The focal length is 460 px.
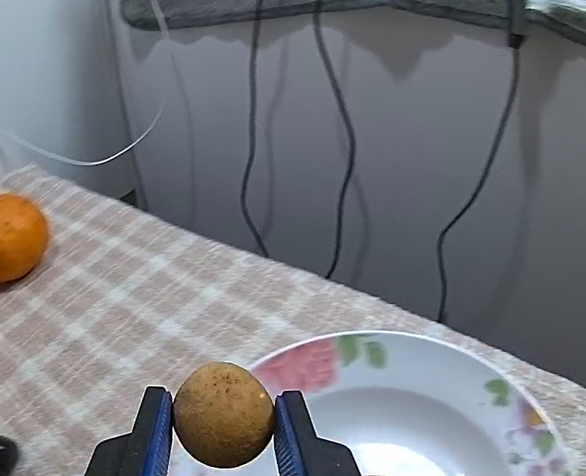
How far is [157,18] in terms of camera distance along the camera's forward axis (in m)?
0.452

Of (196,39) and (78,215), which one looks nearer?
(78,215)

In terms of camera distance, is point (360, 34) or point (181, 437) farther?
point (360, 34)

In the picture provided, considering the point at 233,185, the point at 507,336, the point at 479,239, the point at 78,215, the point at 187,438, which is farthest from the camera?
the point at 233,185

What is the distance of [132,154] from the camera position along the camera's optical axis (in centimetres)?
61.9

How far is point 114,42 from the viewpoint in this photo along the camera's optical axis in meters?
0.518

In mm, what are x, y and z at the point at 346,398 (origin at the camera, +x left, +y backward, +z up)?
(-27, -215, -77)

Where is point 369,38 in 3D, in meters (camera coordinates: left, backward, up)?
(-0.072, -0.379, 0.175)

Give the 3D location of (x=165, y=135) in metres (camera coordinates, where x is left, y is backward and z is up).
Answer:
(0.159, -0.567, 0.134)

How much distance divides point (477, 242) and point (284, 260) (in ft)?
0.809

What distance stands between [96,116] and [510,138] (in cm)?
47.9

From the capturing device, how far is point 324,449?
92mm

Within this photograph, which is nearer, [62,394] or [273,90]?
[62,394]

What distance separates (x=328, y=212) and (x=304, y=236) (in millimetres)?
50

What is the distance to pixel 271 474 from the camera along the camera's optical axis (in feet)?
0.624

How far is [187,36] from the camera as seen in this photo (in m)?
0.467

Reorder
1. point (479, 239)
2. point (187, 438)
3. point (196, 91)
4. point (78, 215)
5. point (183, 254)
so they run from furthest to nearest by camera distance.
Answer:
point (196, 91)
point (479, 239)
point (78, 215)
point (183, 254)
point (187, 438)

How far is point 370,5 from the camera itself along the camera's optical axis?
0.341 metres

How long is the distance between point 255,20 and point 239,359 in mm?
321

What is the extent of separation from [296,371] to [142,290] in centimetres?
13.3

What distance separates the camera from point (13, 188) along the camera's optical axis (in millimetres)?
405

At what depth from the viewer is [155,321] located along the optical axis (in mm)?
275

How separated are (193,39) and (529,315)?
1.498ft
